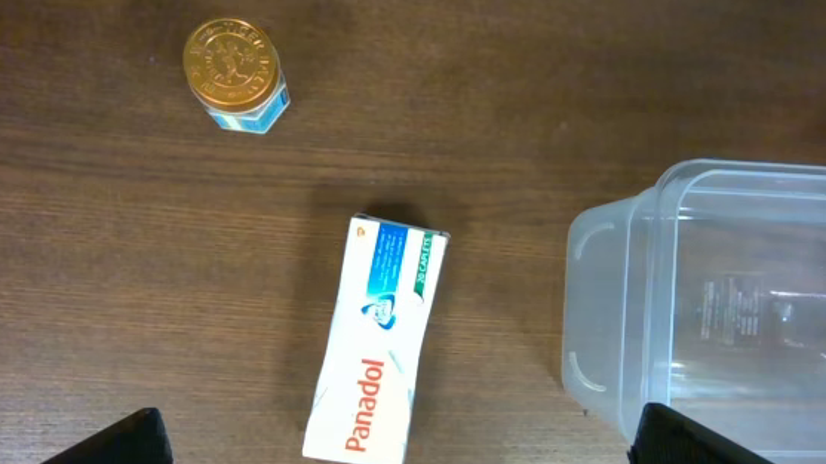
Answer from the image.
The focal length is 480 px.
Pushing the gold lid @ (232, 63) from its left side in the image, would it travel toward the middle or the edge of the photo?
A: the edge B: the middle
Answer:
B
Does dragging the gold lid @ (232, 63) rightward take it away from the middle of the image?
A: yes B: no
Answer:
B
